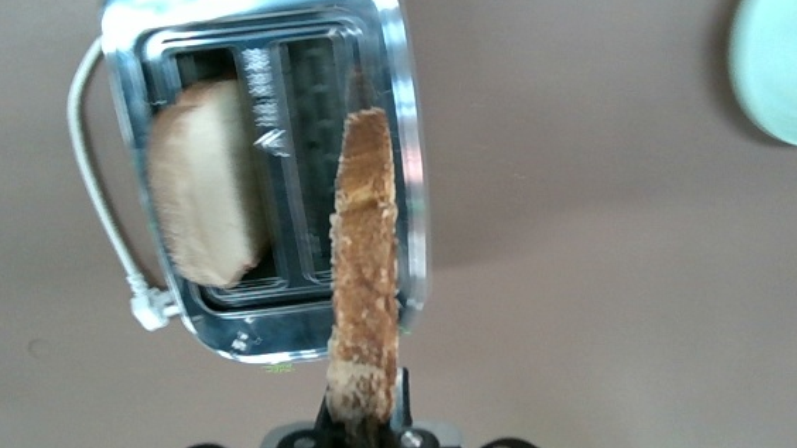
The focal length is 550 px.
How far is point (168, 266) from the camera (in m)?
0.30
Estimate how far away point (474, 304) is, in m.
0.54
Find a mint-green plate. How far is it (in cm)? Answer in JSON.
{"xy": [792, 34], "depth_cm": 46.4}
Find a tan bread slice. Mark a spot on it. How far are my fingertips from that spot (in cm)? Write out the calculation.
Where the fingertips would meet: at (371, 399), depth: about 16.4 cm
Tan bread slice: at (205, 185), depth: about 27.1 cm
Forward = object depth - fingertip depth = 27.1 - 16.4 = 10.7 cm
Right of the fingertips: about -8.9 cm
Down from the fingertips: about -6.6 cm
Total distance = sqrt(forward^2 + right^2 + down^2) = sqrt(10.7^2 + (-8.9)^2 + (-6.6)^2) = 15.4 cm
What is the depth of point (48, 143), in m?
0.46
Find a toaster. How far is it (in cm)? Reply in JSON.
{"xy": [286, 3], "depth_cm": 26.6}
